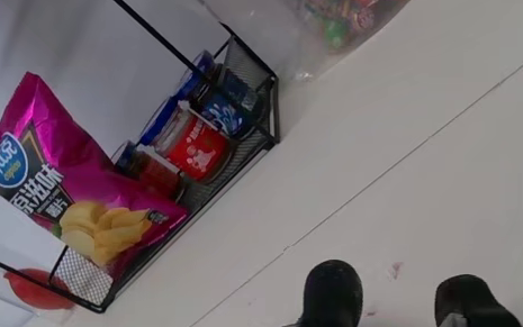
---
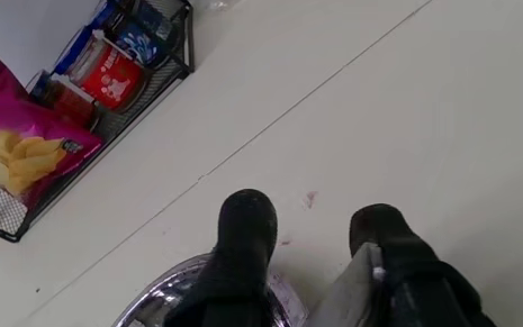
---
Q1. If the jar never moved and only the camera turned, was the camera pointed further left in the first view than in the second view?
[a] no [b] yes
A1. [b]

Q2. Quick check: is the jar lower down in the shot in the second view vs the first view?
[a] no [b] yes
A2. [a]

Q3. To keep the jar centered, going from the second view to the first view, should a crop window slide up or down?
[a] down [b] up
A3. [a]

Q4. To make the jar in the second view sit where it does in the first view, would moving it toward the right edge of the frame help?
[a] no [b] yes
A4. [b]

